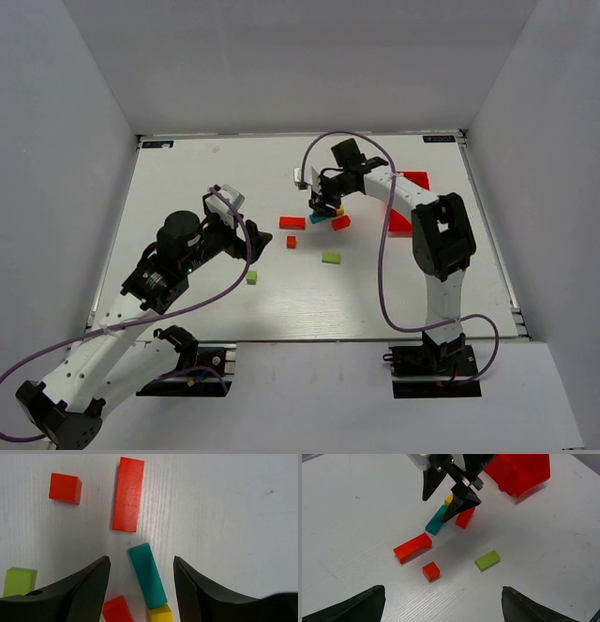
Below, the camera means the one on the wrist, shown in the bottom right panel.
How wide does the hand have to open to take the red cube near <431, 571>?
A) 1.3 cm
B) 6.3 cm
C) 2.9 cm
C)
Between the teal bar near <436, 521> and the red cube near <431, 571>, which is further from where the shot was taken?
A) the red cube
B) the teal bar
B)
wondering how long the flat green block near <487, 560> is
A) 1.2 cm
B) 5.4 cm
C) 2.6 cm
B)
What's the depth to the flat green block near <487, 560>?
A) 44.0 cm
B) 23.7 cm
A)
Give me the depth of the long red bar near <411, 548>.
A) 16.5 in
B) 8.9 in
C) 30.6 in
A)
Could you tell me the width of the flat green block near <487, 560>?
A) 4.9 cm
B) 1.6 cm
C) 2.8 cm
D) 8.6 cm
C)
